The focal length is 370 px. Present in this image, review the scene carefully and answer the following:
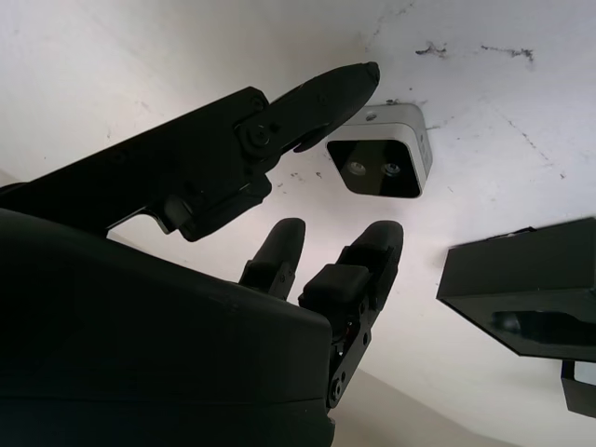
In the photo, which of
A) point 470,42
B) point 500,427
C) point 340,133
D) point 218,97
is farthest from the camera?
point 500,427

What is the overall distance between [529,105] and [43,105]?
37.5 centimetres

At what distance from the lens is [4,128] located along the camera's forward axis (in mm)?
422

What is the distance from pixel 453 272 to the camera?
0.747 ft

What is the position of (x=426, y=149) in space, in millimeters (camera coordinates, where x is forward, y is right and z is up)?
(172, 56, 35)

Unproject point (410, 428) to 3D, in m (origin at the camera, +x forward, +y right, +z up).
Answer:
(1.218, 0.349, -0.687)

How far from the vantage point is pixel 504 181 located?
0.579 feet

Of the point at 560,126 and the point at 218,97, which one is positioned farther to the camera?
the point at 218,97

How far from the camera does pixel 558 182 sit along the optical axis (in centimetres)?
16.4

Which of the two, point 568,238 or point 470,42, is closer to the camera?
point 470,42

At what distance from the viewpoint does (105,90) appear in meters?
0.258

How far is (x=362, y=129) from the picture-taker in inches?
6.42

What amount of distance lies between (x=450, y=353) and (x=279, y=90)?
0.400m

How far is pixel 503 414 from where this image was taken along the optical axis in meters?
0.627

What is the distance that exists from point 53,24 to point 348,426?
4.089 ft

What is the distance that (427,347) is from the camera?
0.468 m

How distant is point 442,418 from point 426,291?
856mm

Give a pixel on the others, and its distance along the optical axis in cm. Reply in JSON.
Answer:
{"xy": [396, 166], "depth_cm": 16.5}
